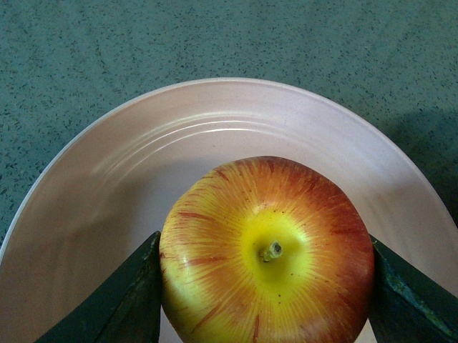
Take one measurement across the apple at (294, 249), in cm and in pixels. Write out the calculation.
True span ≈ 6.2 cm
Edge pixels: (159, 249), (372, 249)
Span in pixels = 372 - 159 = 213 px
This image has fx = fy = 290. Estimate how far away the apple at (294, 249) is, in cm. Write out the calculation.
Depth = focal length × true span / span in pixels = 290 × 6.2 / 213 = 8.4 cm
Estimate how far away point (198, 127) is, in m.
0.16
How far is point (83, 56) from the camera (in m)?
0.20
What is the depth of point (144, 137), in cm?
15.2
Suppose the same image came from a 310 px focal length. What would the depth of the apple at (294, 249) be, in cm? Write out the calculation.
Depth = focal length × true span / span in pixels = 310 × 6.2 / 213 = 9.0 cm
